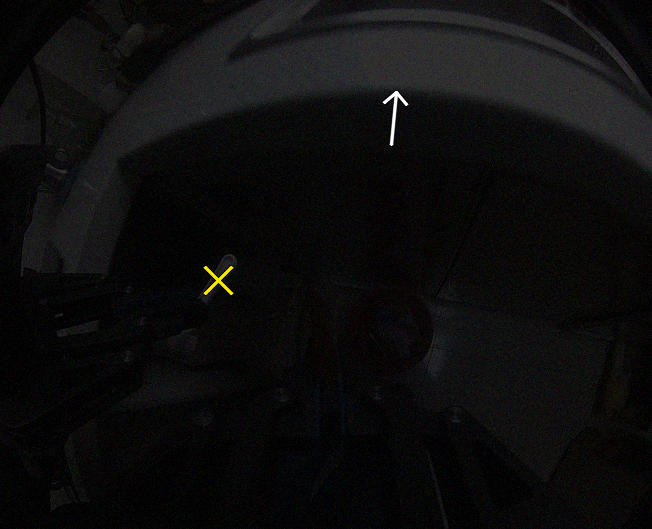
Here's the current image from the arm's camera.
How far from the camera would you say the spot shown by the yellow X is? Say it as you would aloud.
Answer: Fourteen centimetres
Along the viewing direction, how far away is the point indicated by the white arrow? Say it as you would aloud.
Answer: Eight centimetres
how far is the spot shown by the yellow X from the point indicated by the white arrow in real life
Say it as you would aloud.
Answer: Thirteen centimetres
